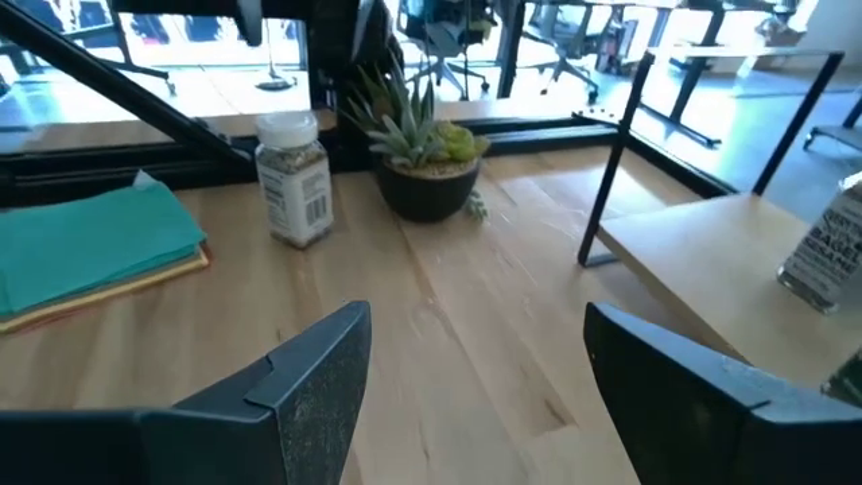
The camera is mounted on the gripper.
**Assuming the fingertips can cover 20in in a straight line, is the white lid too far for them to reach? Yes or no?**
no

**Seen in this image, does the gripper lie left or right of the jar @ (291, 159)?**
right

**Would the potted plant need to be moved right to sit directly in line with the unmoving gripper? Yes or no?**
yes

